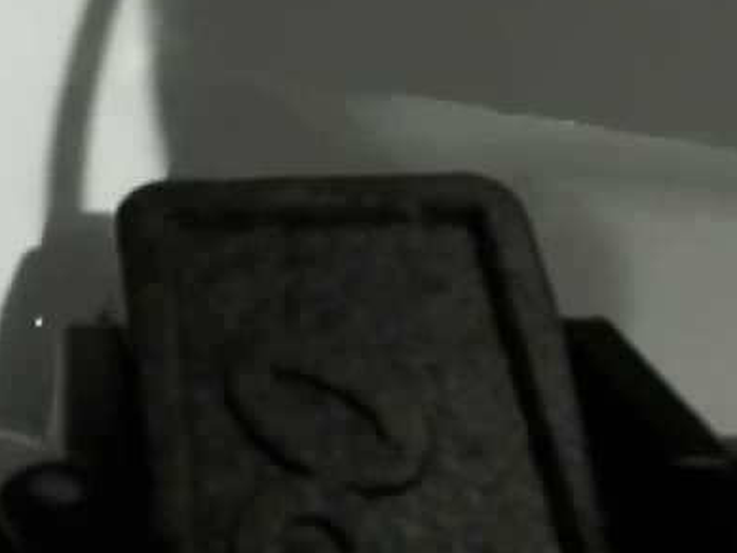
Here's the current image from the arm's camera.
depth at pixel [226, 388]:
14.5 centimeters
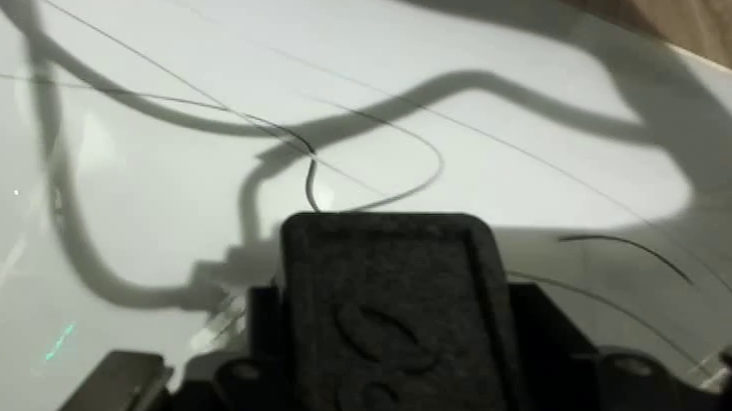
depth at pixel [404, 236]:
16.8 centimeters
